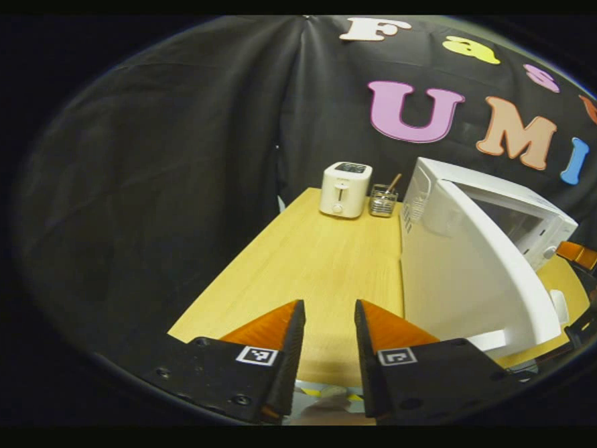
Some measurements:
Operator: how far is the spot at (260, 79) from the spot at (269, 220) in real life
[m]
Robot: About 0.66 m
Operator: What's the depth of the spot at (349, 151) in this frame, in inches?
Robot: About 29 in
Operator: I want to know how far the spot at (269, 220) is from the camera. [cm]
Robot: About 96 cm
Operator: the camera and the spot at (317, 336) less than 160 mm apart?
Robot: Nope
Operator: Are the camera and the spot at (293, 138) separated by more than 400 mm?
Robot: Yep
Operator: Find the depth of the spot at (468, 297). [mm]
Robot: About 153 mm
